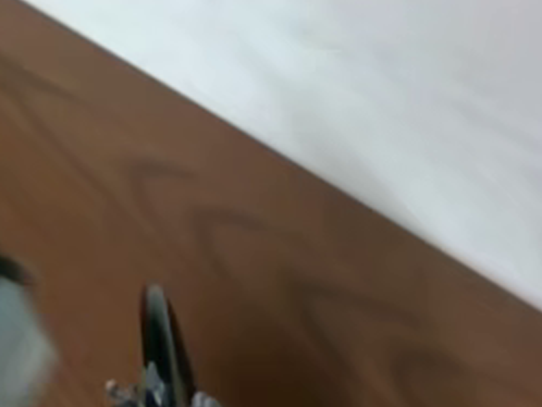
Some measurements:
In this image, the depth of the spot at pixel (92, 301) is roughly 0.56 meters.
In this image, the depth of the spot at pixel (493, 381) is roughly 0.52 meters.
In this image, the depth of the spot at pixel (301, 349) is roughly 0.54 meters.
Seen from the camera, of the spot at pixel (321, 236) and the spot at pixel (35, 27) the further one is the spot at pixel (35, 27).
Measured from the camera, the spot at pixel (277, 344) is 0.54 meters away.
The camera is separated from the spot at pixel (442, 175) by 0.55 meters.
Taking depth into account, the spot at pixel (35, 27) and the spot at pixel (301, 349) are 0.51 meters apart.
